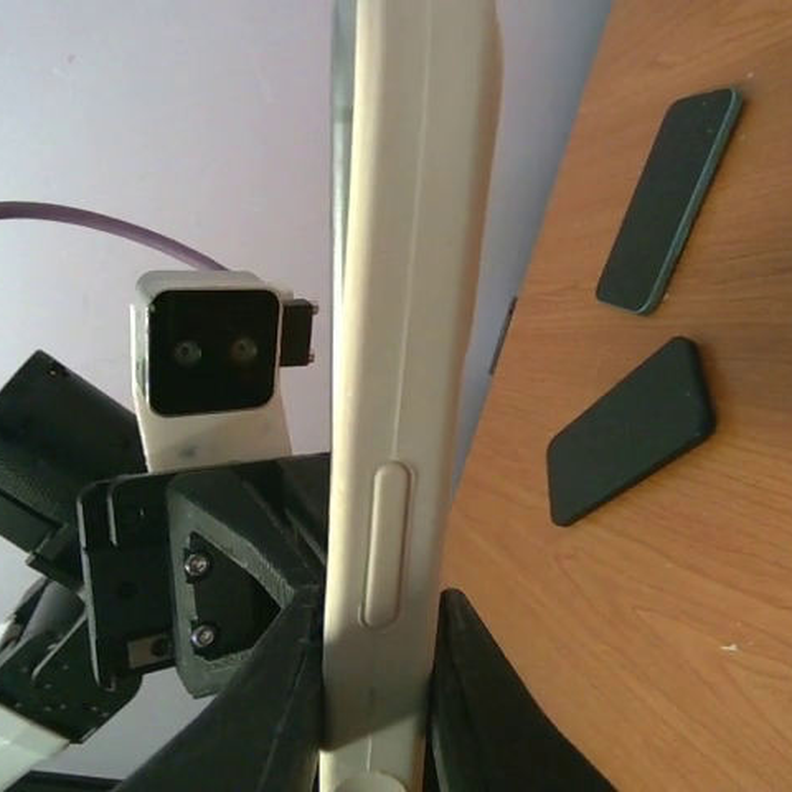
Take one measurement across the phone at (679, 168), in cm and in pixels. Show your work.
Physical span ≈ 14.7 cm
Endpoints: (622, 308), (711, 91)
Apparent span = √((711 - 622)² + (308 - 91)²) = 235 px
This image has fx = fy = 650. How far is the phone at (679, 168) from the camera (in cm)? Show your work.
Distance from the camera = focal length · physical span / apparent span = 650 · 14.7 / 235 = 40.7 cm
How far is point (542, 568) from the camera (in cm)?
46.0
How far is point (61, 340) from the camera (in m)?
0.60
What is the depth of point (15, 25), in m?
0.56
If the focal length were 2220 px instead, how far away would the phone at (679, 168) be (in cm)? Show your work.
Distance from the camera = focal length · physical span / apparent span = 2220 · 14.7 / 235 = 138.9 cm
